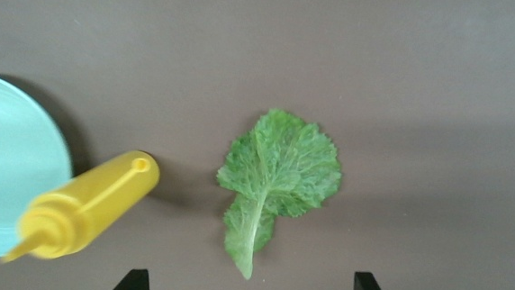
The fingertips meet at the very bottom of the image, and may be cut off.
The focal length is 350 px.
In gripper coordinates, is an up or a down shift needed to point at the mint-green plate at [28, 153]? Up
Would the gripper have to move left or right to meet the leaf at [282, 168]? Right
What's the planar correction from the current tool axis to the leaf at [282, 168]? Right 1.7 cm; up 2.1 cm
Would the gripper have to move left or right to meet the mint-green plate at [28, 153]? Left
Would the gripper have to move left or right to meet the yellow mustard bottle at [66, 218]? Left
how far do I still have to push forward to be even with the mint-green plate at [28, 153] 20.8 cm
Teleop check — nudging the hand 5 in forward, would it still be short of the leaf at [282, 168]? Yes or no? Yes
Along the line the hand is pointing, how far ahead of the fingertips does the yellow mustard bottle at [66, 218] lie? 6.7 cm
